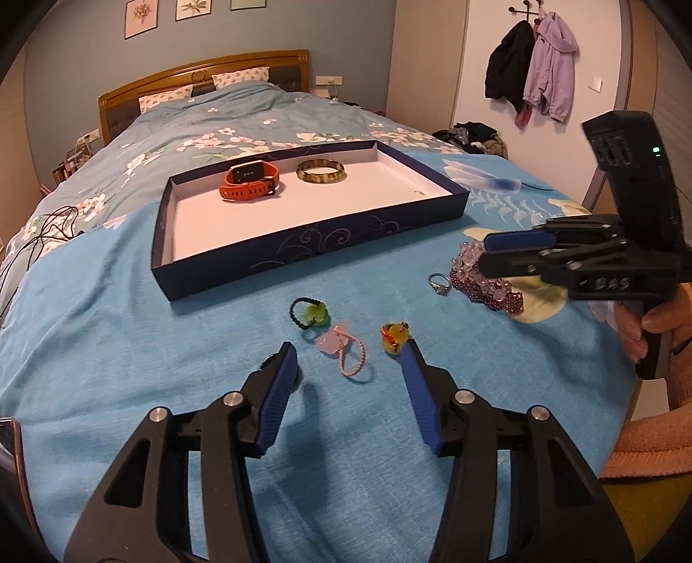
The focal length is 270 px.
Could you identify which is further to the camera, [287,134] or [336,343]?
[287,134]

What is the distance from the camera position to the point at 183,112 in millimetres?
1192

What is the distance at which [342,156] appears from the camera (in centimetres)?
34.9

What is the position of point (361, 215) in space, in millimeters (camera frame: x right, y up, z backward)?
(9, 49, -200)

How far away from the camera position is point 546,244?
139 millimetres

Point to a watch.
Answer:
[248,181]

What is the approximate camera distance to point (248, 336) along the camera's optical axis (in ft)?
0.493

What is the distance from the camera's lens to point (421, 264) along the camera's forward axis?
0.209 meters

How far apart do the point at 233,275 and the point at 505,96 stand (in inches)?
68.44

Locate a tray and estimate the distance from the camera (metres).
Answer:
(303, 246), 0.193 metres

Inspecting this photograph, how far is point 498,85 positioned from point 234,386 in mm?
1858

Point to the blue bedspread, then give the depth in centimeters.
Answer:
(129, 347), 12.9 centimeters

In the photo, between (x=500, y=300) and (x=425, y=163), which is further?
(x=425, y=163)

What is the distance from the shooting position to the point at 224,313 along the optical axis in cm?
16.1

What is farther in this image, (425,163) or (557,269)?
(425,163)

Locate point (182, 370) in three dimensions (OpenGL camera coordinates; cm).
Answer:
(-9.7, -5.3, -12.7)

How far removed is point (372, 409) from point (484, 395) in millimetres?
67

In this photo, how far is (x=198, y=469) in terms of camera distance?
8.8 cm

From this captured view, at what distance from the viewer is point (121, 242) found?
7.83 inches

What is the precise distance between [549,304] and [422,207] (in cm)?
14.6

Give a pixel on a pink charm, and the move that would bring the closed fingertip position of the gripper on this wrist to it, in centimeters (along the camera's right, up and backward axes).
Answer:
[335, 344], offset (-0.7, -0.1, -1.4)
